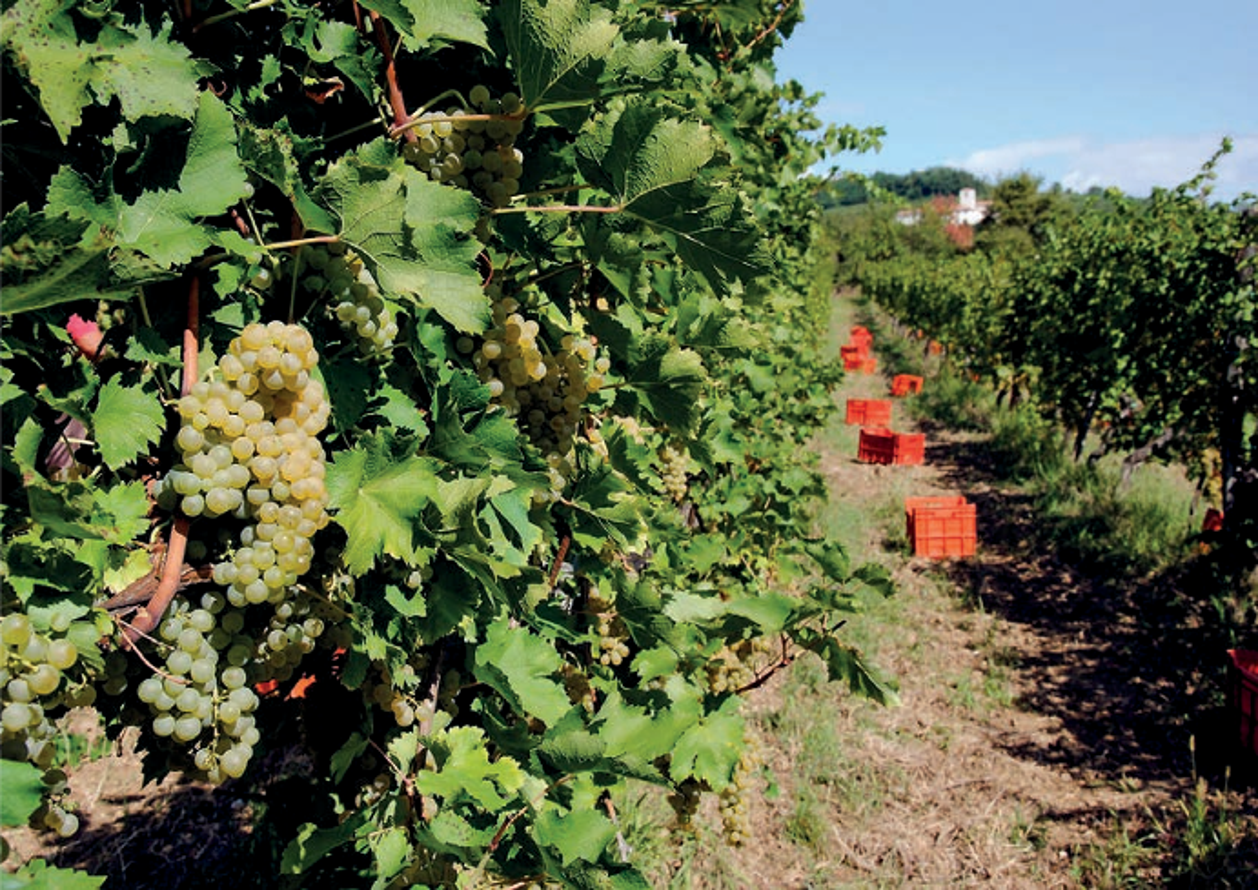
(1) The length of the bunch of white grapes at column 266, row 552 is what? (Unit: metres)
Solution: Somewhere around 0.243 metres.
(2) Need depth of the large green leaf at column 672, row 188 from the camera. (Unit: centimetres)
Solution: 64.9 centimetres.
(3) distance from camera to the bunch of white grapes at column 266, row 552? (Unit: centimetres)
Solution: Roughly 58.1 centimetres from the viewpoint.
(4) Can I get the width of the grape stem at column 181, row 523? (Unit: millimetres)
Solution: Something like 8 millimetres.
